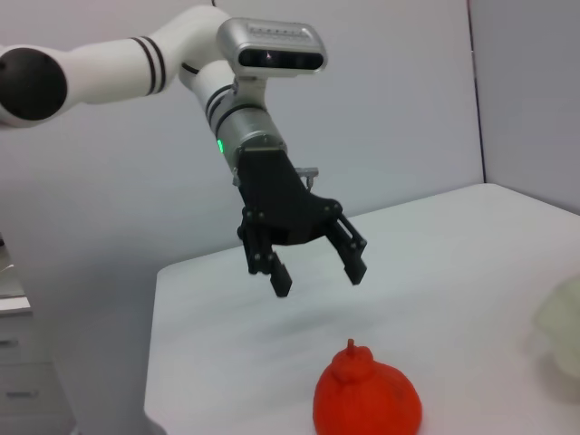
Looking through the camera, pixel column 160, row 167 is about 34.2 inches away.
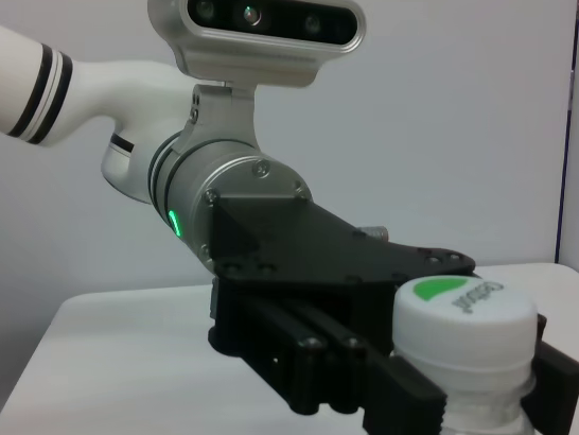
Looking through the camera, pixel column 162, row 59 is about 26.7 inches away.
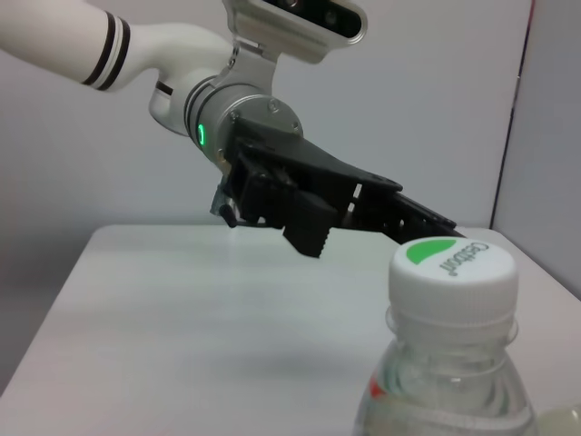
Looking through the camera, pixel column 449, row 25 is about 29.3 inches away.
